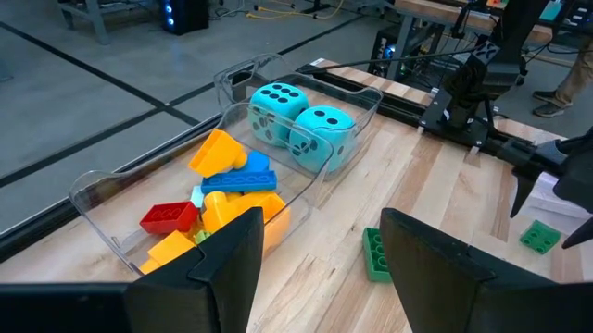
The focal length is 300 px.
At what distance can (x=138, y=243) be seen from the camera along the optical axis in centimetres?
36.7

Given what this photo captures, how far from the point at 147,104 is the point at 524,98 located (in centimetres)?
340.6

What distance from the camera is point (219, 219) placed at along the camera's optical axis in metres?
0.341

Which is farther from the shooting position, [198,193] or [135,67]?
[135,67]

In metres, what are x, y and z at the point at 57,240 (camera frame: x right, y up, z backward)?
(-0.293, -0.087, -0.361)

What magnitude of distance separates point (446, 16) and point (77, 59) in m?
3.054

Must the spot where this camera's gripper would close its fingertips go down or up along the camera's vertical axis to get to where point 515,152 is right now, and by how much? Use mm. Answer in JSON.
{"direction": "up", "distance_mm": 41}

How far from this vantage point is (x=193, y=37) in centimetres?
340.5

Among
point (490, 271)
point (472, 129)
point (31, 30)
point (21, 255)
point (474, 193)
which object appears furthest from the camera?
point (31, 30)

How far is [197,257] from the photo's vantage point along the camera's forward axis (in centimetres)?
6.8

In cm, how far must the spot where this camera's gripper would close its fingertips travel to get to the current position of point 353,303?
26.7

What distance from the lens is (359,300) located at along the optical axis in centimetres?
33.9

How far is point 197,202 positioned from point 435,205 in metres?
0.349

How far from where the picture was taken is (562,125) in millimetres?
2514

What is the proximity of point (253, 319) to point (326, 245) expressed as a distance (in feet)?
0.424

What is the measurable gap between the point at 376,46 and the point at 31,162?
2512 mm

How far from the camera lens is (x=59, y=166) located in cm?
168.5

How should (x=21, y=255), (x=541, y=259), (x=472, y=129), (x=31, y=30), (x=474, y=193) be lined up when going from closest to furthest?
(x=21, y=255), (x=541, y=259), (x=474, y=193), (x=472, y=129), (x=31, y=30)

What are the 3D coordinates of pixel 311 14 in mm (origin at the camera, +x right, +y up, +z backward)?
(206, 2371, -4561)

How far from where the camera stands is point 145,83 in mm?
2497

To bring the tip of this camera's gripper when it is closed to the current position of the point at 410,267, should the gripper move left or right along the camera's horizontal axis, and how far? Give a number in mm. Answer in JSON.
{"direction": "right", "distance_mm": 21}

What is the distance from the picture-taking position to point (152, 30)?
11.265 feet

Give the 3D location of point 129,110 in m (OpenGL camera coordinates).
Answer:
(-1.233, 0.430, -2.175)

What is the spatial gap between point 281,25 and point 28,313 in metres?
4.445

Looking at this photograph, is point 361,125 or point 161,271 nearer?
point 161,271

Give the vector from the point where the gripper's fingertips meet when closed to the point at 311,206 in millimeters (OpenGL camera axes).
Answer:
(9, -35, -328)
